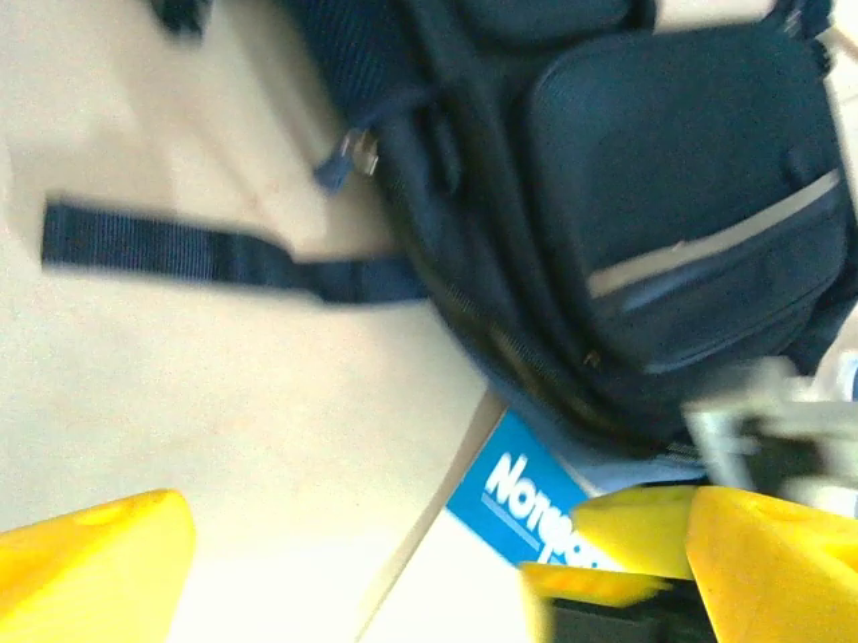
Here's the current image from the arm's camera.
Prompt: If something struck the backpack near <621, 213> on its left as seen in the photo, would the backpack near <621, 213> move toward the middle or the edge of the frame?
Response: the edge

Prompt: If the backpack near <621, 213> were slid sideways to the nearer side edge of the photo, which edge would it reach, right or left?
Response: right

